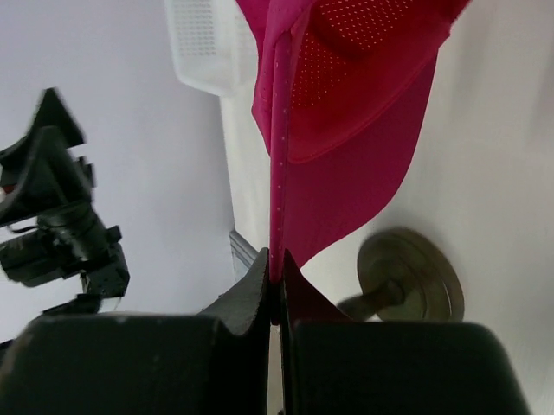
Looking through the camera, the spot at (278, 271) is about 10.9 centimeters away.
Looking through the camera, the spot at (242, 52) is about 48.7 centimeters away.
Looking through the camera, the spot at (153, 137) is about 85.5 centimeters away.
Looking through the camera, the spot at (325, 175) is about 17.4 centimeters away.
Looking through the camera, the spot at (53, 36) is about 68.7 centimeters away.
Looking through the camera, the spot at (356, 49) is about 15.9 centimeters away.
